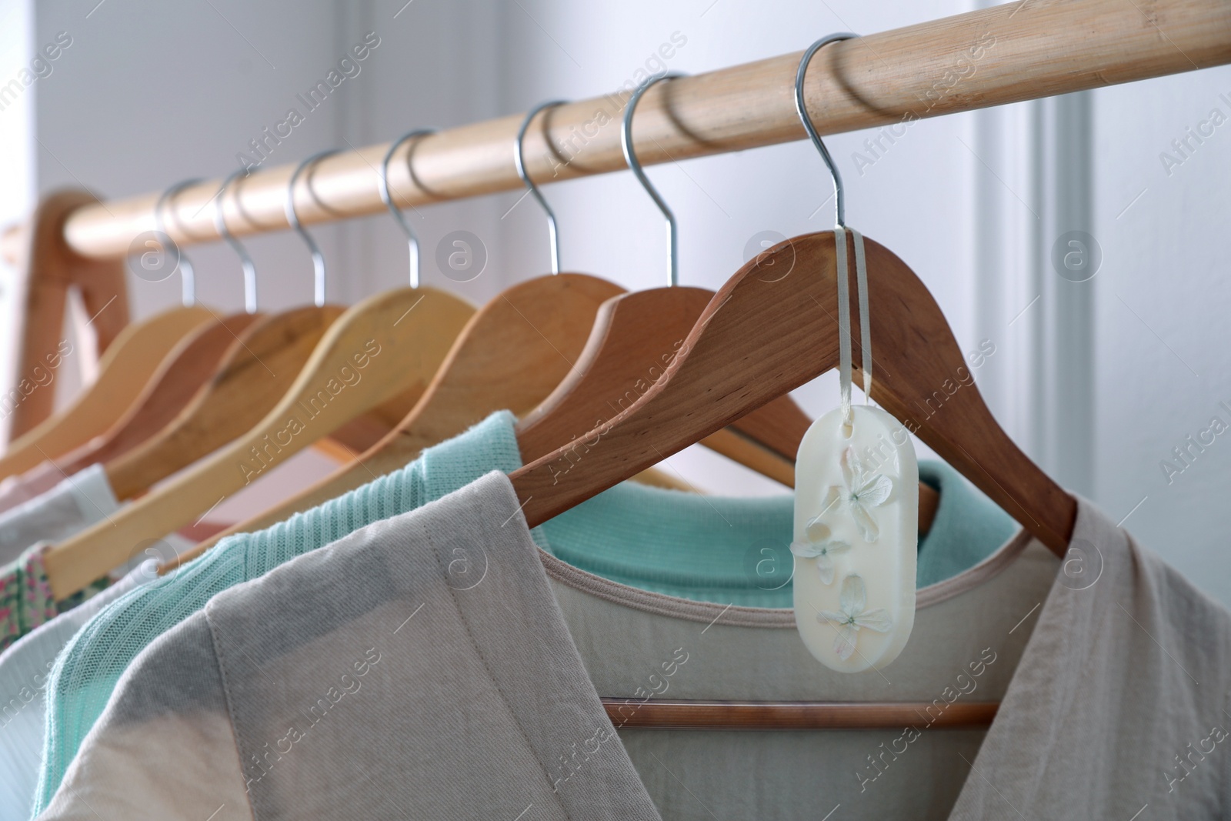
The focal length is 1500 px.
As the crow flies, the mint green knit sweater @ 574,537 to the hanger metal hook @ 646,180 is 23cm.
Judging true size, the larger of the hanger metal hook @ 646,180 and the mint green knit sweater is the mint green knit sweater.
